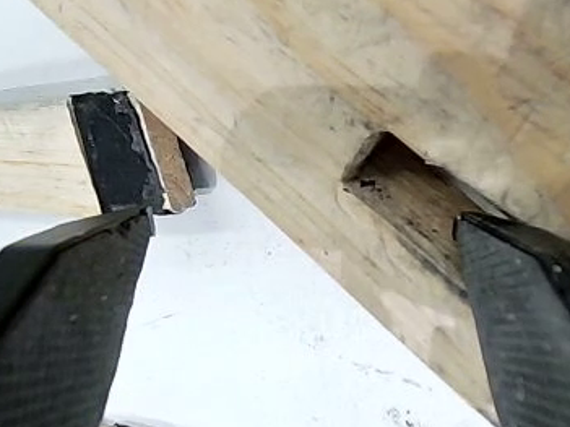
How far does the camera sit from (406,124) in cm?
9.4

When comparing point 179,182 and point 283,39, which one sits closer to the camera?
point 283,39

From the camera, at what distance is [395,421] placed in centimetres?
13.3

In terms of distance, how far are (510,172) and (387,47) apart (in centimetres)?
3.3

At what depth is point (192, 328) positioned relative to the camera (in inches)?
6.45

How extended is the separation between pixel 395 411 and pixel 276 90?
0.090 meters

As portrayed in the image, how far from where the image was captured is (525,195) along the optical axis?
0.283ft

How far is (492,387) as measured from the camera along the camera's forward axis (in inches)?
3.15

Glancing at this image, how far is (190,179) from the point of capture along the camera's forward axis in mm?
148

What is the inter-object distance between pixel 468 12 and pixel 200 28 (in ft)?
0.195

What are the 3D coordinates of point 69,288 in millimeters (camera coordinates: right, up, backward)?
(-31, -11, -74)

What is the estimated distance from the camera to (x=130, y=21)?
12.2 centimetres

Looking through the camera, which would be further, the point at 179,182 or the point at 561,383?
the point at 179,182

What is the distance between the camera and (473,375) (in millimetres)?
101

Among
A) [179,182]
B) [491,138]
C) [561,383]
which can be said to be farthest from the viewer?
[179,182]

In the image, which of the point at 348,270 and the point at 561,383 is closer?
the point at 561,383

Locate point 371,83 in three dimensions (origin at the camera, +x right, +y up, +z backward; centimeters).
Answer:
(1.7, 2.6, -9.5)

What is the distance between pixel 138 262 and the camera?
9.6 centimetres

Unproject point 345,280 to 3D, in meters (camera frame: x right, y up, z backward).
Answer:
(0.014, -0.015, -0.112)

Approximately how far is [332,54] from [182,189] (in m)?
0.065

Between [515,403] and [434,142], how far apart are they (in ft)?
0.154

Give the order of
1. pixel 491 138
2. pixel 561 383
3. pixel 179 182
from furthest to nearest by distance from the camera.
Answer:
pixel 179 182 → pixel 491 138 → pixel 561 383
